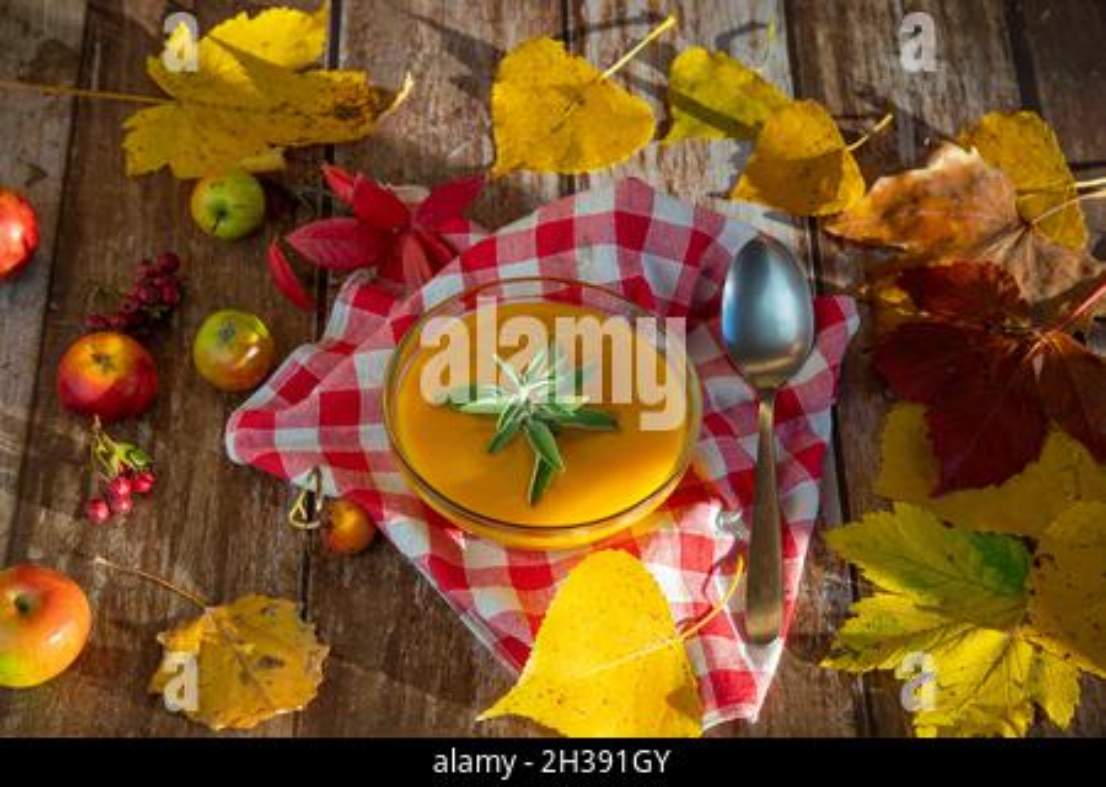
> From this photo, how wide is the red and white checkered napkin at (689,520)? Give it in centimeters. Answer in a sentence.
For the red and white checkered napkin at (689,520), the width is 27.7 cm.
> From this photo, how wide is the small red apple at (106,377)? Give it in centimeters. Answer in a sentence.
For the small red apple at (106,377), the width is 4.7 cm.
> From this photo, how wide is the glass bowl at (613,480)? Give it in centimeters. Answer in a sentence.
For the glass bowl at (613,480), the width is 14.5 cm.
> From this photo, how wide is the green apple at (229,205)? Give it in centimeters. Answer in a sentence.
For the green apple at (229,205), the width is 3.7 cm.
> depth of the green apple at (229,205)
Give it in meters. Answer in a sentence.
In camera coordinates, the green apple at (229,205) has a depth of 1.096 m.
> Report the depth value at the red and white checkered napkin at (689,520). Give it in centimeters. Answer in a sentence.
From where the picture was taken, the red and white checkered napkin at (689,520) is about 103.1 cm away.
